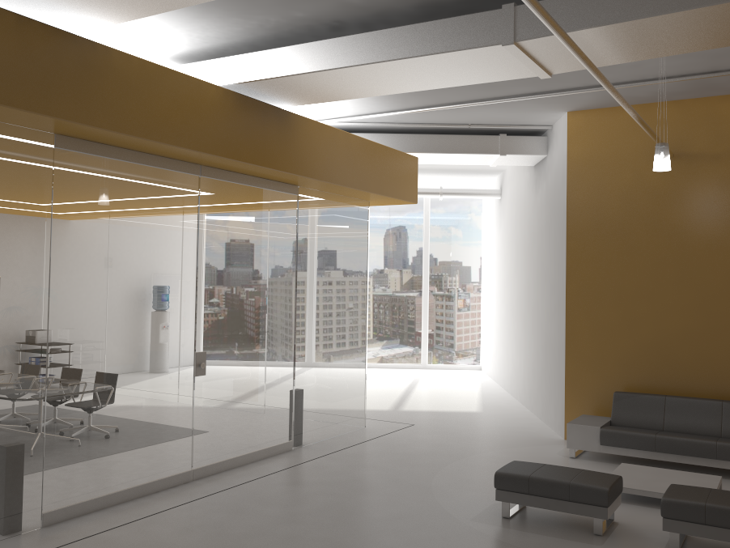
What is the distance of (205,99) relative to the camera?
6887 millimetres

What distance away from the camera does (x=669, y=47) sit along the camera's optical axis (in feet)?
19.0

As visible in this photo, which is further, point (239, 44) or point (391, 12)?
point (239, 44)

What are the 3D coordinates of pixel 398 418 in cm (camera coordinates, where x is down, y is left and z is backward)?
(224, -52, -1112)

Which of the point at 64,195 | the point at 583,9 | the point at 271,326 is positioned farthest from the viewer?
the point at 271,326

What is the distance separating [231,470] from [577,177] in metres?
5.86

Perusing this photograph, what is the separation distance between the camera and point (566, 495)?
239 inches

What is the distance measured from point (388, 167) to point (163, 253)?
3.87m

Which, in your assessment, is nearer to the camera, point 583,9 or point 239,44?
point 583,9

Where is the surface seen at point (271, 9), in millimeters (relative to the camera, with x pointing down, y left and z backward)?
(-2365, 834, -6388)

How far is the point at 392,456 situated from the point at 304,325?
1954 millimetres

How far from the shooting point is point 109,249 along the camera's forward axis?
658 centimetres

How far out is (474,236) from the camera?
58.7 ft

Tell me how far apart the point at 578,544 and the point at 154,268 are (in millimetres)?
4552

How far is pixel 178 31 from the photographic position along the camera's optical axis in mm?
7005

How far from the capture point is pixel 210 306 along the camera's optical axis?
771 centimetres

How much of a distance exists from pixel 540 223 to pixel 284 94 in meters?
5.46

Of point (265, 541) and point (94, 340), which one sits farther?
point (94, 340)

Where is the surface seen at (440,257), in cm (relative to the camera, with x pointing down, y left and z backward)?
(-41, -189, -1790)

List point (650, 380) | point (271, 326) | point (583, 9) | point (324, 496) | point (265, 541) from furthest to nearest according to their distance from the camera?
1. point (650, 380)
2. point (271, 326)
3. point (324, 496)
4. point (265, 541)
5. point (583, 9)

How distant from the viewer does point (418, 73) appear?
661 centimetres

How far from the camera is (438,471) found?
800cm

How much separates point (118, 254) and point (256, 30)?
8.25 feet
